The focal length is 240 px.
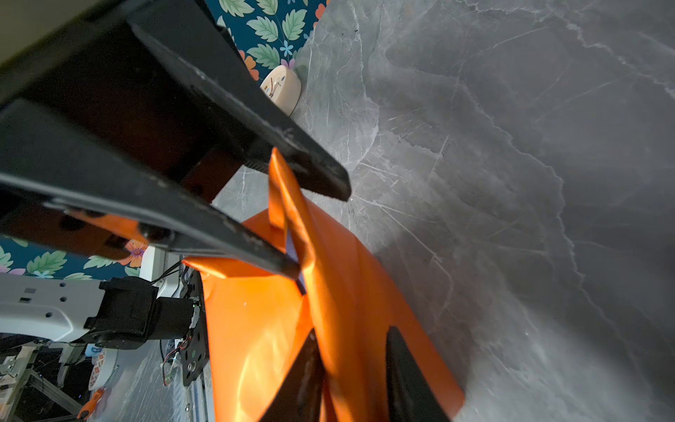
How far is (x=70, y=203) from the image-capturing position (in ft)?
0.230

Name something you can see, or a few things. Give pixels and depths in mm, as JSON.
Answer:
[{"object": "round cream clock", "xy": [283, 87], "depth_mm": 468}]

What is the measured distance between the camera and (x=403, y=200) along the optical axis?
0.819 ft

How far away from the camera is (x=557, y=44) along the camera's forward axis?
0.669 feet

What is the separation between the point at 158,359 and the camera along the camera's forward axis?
50.0 centimetres

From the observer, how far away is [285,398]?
0.204ft

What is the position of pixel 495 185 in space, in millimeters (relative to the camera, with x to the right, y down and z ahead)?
(123, -16, 198)

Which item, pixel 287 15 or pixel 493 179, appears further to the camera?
pixel 287 15

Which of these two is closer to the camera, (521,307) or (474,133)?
(521,307)

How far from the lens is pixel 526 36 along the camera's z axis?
0.734ft

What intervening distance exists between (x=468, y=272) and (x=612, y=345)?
8.1 centimetres

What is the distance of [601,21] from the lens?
0.616ft

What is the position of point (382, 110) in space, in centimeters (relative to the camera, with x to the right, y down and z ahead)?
(4.6, -11.8, 31.6)

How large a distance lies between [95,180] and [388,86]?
323mm

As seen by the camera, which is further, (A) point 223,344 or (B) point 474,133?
(B) point 474,133

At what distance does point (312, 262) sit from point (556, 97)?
234mm

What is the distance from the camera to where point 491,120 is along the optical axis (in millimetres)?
219

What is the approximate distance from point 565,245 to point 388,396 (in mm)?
167
